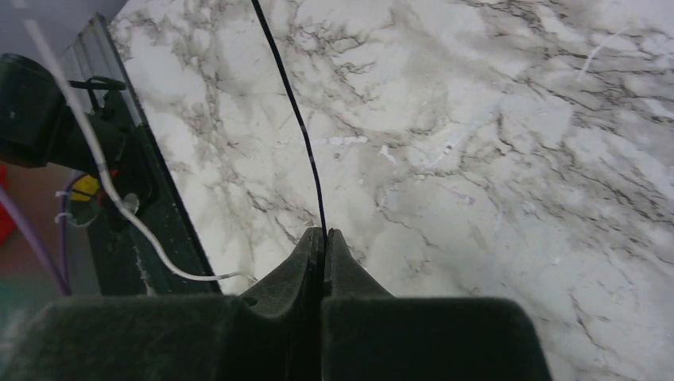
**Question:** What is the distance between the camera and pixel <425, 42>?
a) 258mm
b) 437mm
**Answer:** a

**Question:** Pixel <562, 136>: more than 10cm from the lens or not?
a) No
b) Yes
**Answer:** b

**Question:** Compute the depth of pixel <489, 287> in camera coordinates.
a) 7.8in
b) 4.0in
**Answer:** a

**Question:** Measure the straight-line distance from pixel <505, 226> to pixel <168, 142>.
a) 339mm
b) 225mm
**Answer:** a

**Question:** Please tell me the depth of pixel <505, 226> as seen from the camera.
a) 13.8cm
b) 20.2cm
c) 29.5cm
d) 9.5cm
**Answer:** b

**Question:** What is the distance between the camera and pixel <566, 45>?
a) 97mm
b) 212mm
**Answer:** b

